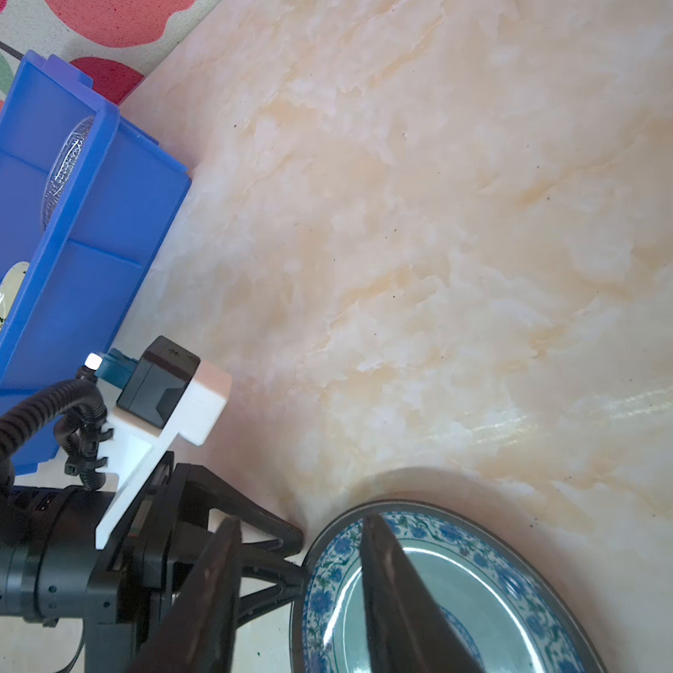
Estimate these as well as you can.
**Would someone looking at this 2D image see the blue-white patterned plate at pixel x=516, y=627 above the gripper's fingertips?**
no

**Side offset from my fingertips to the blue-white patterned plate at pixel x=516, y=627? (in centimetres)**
9.7 centimetres to the right

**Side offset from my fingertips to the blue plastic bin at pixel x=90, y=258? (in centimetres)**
17.9 centimetres to the left

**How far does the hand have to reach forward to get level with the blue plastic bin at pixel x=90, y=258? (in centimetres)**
about 25.8 centimetres

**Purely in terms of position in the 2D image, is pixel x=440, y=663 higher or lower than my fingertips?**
lower

